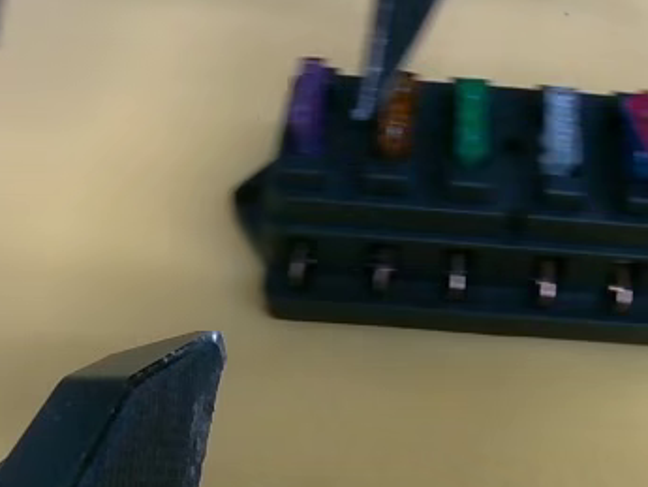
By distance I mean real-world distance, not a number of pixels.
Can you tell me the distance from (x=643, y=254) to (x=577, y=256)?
0.013 m

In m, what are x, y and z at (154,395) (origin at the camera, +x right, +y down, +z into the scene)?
(-0.018, 0.016, 0.079)

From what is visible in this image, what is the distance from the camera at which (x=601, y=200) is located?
13.8cm

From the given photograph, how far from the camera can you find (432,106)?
0.155m

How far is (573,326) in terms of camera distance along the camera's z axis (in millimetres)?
146

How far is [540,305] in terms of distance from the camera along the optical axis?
0.476 feet

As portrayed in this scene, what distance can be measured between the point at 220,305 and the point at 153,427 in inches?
3.44

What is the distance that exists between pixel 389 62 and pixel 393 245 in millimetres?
40

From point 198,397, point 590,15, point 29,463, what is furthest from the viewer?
point 590,15

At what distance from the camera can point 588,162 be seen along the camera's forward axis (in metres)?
0.144

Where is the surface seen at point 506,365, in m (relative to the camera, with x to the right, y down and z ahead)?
(0.038, 0.026, 0.153)

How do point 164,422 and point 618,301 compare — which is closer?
point 164,422

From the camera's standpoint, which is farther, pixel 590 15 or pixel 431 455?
pixel 590 15

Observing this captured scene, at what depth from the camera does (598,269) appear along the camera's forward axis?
0.142m

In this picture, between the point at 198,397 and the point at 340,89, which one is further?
the point at 340,89

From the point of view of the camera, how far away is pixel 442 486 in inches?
5.25

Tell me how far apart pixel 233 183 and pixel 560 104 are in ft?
0.259

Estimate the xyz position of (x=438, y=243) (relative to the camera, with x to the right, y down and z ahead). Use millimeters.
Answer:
(22, 0, 142)

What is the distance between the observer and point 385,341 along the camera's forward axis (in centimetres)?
15.8

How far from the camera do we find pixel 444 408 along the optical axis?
147 mm

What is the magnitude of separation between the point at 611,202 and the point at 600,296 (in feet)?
0.067

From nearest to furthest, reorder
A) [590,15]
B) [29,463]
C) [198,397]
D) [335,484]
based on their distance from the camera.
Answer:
1. [29,463]
2. [198,397]
3. [335,484]
4. [590,15]

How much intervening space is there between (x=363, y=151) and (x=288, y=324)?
0.135ft
